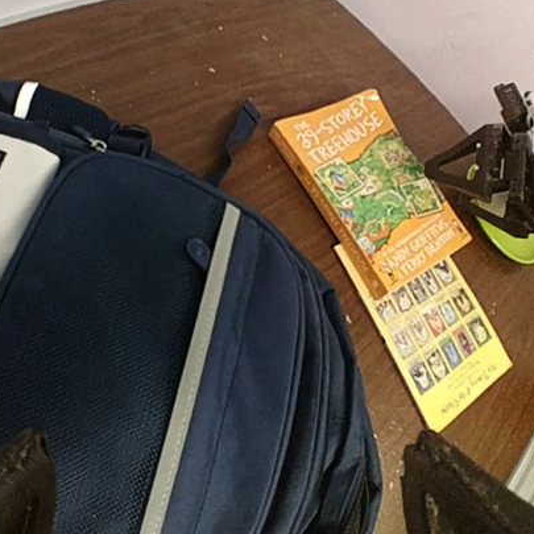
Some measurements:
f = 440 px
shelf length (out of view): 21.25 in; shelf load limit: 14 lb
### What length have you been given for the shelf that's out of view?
21.25 in

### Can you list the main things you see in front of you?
Backpack, two books, brown table, black gripper parts, green object

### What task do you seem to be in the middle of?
Probably packing books into a backpack or unpacking them from it.

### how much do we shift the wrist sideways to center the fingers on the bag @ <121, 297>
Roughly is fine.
left by 5 centimetres

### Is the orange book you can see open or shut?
Shut, front cover up

